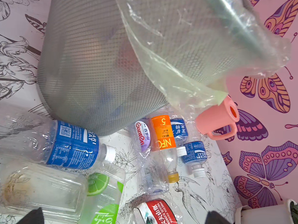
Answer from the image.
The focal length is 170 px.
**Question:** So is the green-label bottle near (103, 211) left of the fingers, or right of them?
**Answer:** Going by the photo, left.

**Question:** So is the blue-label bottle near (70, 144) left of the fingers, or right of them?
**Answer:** Going by the photo, left.

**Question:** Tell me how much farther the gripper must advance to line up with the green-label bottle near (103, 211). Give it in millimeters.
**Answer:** That'd be 101 mm.

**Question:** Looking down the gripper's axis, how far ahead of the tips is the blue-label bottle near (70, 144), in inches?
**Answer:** That'd be 5.7 in.

